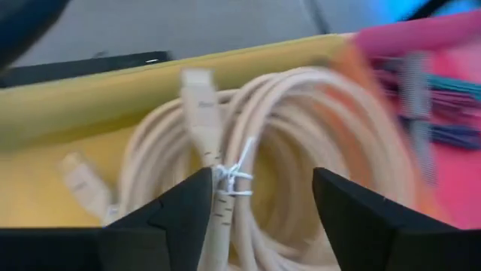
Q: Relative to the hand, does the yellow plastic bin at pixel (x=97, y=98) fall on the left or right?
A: left
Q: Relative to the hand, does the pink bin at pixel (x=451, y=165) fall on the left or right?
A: right
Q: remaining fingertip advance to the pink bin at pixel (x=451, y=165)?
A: Around 13.8 centimetres forward.
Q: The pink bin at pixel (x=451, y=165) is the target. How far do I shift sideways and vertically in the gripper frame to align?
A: You'd move 21.5 centimetres right and 6.2 centimetres down.
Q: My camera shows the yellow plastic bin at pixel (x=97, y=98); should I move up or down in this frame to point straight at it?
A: Nudge it up.
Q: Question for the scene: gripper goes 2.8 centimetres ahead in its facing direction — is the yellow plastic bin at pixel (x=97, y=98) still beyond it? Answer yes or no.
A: yes
